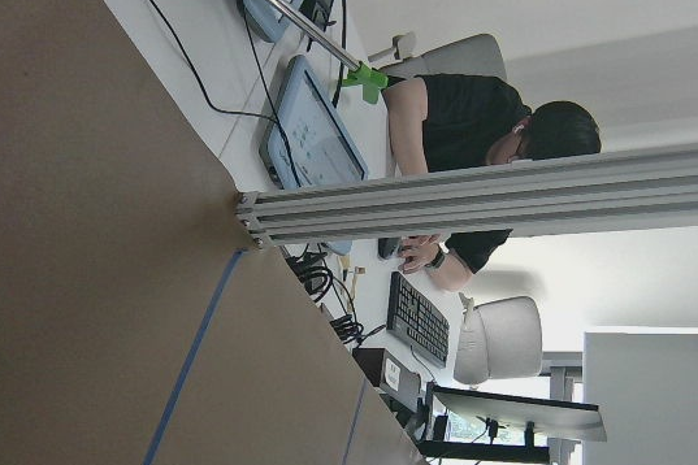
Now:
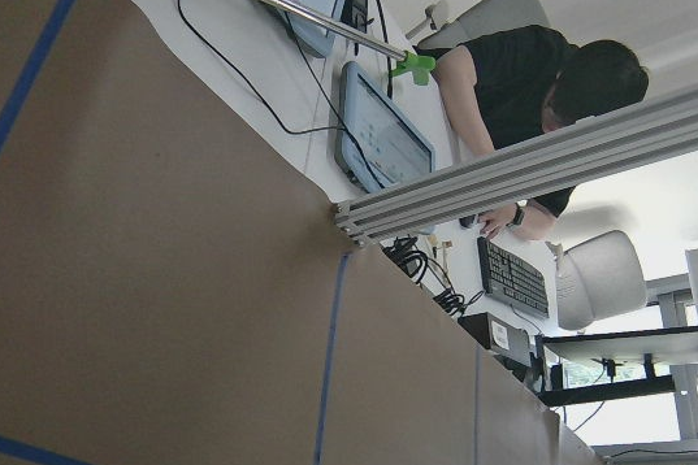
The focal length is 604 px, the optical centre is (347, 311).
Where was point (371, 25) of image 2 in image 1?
[331, 27]
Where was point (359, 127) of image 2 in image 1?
[293, 125]
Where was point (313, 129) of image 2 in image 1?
[242, 112]
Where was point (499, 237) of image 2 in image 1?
[415, 276]
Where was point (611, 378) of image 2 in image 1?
[491, 439]
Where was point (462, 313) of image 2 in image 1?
[358, 344]
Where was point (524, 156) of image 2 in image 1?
[449, 190]
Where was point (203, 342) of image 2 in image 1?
[26, 309]
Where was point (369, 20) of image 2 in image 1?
[331, 21]
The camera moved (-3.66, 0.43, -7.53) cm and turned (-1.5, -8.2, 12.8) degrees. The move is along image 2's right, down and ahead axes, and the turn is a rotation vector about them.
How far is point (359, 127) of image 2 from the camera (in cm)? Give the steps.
Same point in image 1: (293, 125)
Lens distortion: small
Corrected for the turn = (293, 125) rotated by (1.5, 8.2, -12.8) degrees = (337, 116)
Shift in x = 337 - 359 = -22 px
Pixels from centre = 337 - 347 = -10 px
Depth = (focal length × move right - pixels from centre × move ahead) / shift = (604 × (-3.66) - (-10) × (-7.53)) / (-22) = (-2210.64 - 75.3) / (-22) = -2285.94 / (-22) = 103.9 cm
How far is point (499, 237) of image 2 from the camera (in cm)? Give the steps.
Same point in image 1: (415, 276)
Lens distortion: small
Corrected for the turn = (415, 276) rotated by (1.5, 8.2, -12.8) degrees = (492, 235)
Shift in x = 492 - 499 = -7 px, too small to triangulate
Depth by eye ≈ 160.1 cm
